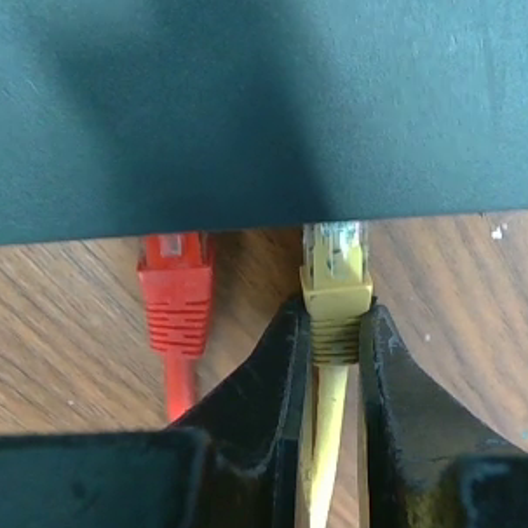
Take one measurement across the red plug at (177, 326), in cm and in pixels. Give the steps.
Real span: about 1.2 cm
Opposite edges: (147, 326), (209, 326)
Span in the image = 209 - 147 = 62 px
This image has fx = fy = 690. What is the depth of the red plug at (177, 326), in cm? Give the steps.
Depth = focal length * real span / span in the image = 690 * 1.2 / 62 = 13.4 cm
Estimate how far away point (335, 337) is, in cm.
13.4
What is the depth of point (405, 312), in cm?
15.6
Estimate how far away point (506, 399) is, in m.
0.174
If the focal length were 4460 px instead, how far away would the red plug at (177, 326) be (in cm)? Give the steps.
Depth = focal length * real span / span in the image = 4460 * 1.2 / 62 = 86.3 cm
